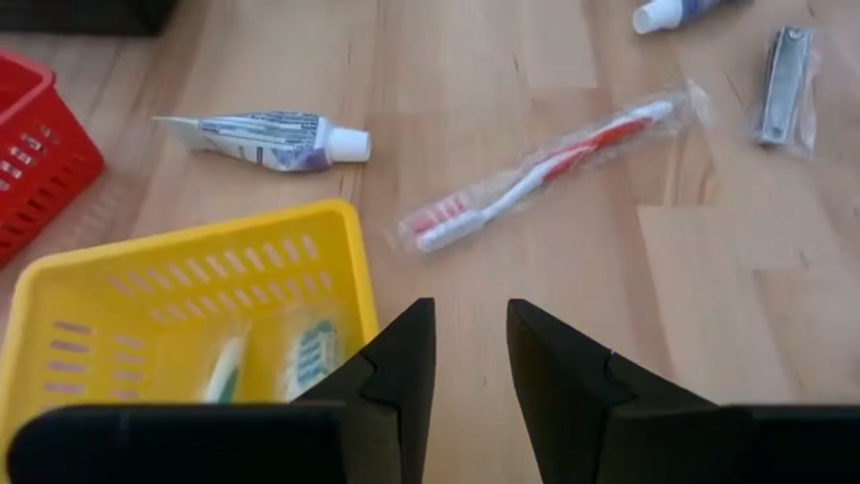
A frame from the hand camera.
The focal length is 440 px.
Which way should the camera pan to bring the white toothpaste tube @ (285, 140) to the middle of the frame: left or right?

left

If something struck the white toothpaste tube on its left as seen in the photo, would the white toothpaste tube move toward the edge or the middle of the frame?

the middle

